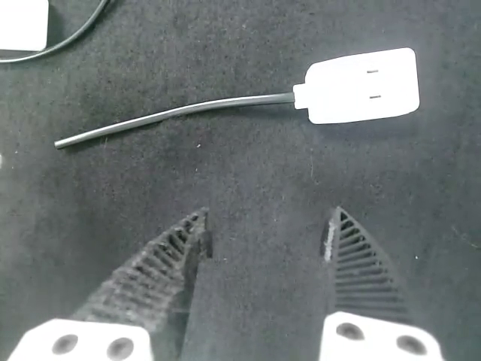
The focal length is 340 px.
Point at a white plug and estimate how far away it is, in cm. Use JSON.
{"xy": [371, 86], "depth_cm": 16.1}
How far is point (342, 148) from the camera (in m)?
0.179
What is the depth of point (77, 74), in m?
0.185
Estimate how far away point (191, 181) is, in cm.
18.4
